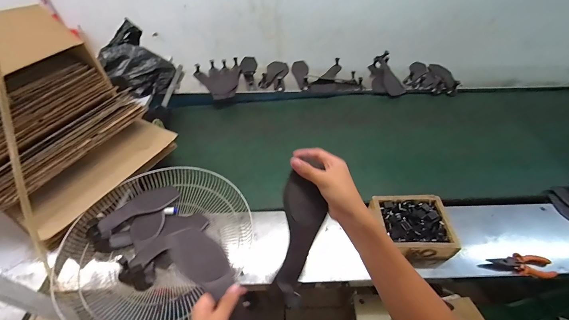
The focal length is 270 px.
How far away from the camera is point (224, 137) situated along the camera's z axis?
1.044m

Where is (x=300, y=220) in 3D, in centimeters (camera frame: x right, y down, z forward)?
(2.5, 9.7, 43.8)

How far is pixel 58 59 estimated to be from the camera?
80.6 centimetres

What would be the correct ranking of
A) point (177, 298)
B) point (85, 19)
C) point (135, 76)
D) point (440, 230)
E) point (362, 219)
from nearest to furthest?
point (362, 219) → point (177, 298) → point (440, 230) → point (135, 76) → point (85, 19)

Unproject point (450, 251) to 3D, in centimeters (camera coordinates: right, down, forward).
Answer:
(39.2, 21.5, 64.7)

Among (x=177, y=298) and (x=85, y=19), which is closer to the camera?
(x=177, y=298)

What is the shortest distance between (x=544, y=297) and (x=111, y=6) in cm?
251.2

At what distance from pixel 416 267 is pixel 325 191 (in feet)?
1.386

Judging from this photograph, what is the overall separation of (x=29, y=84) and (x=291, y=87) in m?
0.855

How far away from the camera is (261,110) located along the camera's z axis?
3.638 feet

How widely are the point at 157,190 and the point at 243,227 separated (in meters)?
0.281

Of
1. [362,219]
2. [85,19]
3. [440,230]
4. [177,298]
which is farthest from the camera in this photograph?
[85,19]

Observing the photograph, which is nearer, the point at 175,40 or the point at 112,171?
the point at 112,171

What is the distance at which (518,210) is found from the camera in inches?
30.54

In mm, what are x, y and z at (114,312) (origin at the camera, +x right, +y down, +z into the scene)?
(-361, 323, 580)

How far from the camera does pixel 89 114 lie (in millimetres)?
804

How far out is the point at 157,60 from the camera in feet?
3.659

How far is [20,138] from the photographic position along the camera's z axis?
70.4cm

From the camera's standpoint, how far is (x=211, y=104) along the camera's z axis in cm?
114.8

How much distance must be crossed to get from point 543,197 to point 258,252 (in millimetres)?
857

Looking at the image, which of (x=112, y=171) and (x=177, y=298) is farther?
(x=112, y=171)

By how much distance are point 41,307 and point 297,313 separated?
99.8 cm

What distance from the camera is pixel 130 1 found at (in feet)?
5.693
